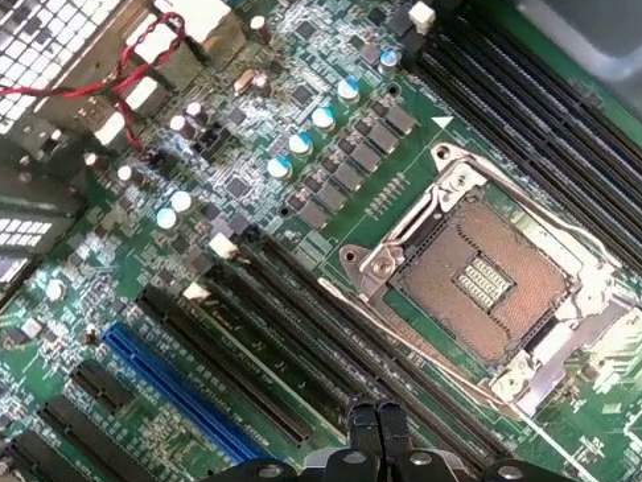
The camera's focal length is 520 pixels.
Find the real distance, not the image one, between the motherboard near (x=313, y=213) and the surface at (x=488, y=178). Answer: 72 mm
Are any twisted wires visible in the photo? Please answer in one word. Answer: Yes
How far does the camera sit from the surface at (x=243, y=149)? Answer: 217 mm
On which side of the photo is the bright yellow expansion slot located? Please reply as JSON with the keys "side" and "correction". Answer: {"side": "left", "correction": "The brightly coloured expansion slot is blue, not yellow."}
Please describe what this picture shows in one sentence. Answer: The picture shows a robot gripper with dark fingers positioned over a green computer motherboard that has an empty processor socket, memory slots and several expansion slots.
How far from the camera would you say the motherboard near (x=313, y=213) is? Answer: 207 mm
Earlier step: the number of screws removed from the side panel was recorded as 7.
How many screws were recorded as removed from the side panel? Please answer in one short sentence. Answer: The recorded number of screws removed was 7.
